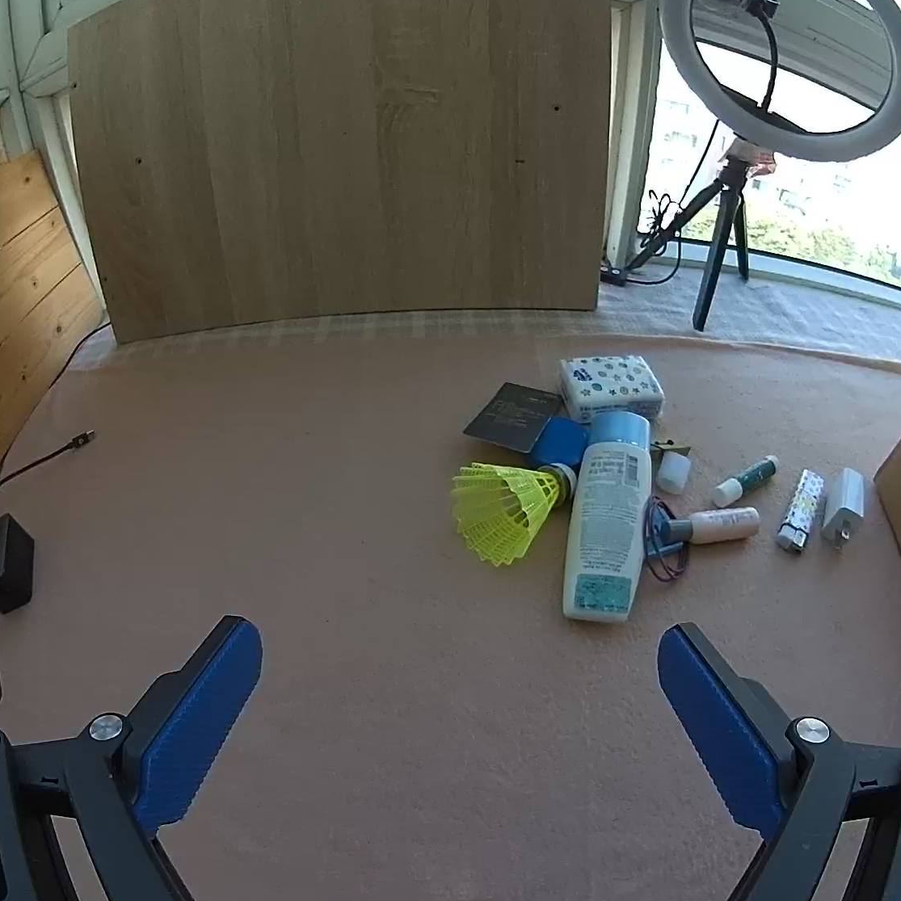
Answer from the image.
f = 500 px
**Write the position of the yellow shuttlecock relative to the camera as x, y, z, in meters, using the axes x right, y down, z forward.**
(0.023, 0.015, 0.290)

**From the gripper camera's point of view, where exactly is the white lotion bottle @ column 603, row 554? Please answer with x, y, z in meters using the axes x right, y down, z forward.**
(0.081, 0.044, 0.273)

